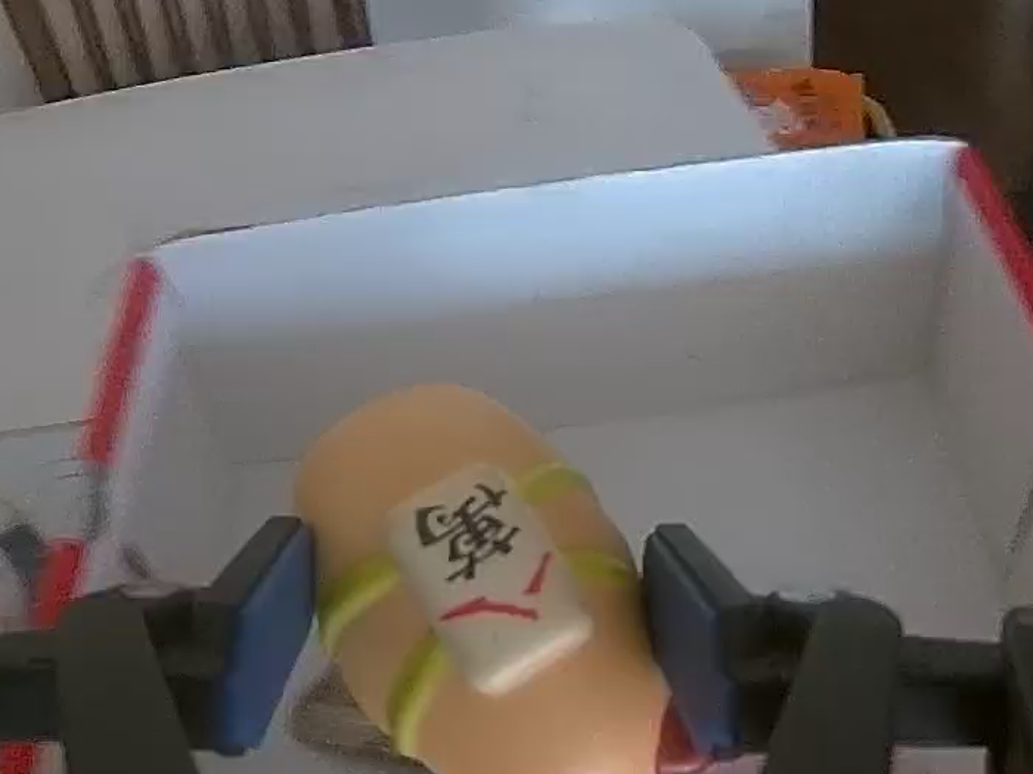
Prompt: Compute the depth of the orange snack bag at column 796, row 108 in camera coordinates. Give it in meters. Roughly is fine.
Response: 1.30

